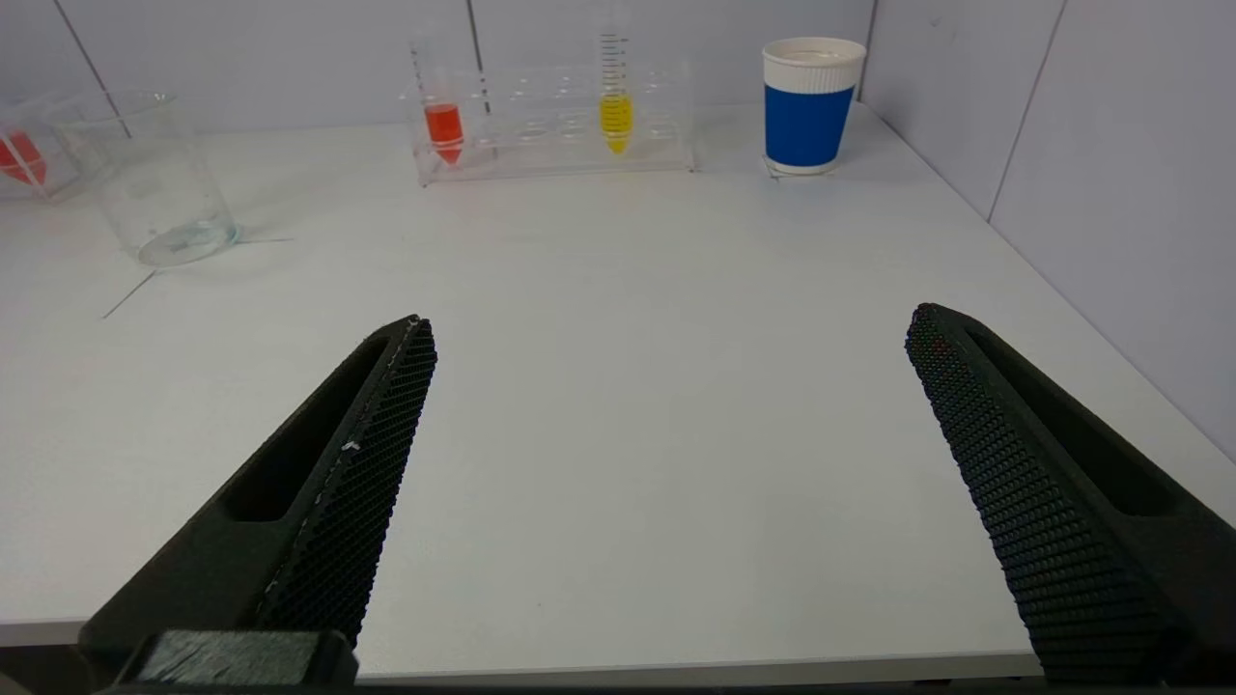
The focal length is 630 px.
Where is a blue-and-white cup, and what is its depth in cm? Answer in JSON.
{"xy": [813, 66], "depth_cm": 45.6}
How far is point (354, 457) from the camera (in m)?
0.087
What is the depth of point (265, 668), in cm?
5.9
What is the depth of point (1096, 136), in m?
0.343
